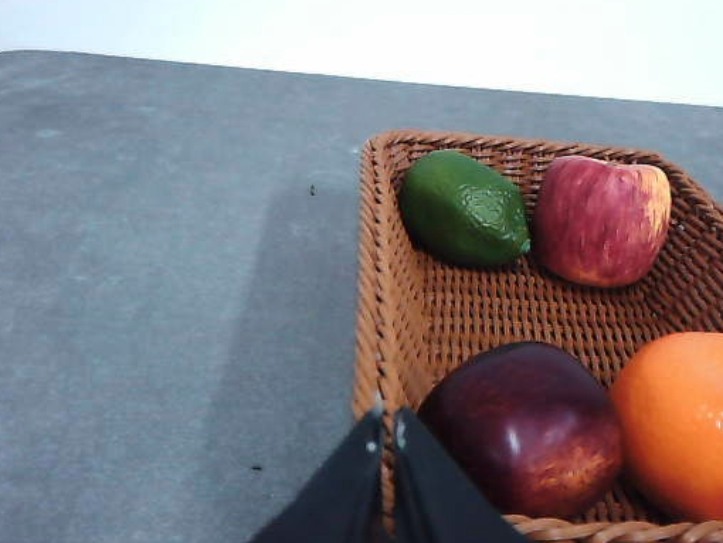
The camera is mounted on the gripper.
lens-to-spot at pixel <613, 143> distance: 60 cm
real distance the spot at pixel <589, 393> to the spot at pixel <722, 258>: 16 cm
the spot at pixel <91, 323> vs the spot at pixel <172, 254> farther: the spot at pixel <172, 254>
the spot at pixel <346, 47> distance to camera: 68 cm
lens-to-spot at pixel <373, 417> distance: 12 cm
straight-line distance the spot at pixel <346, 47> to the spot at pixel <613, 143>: 29 cm
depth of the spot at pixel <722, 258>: 32 cm
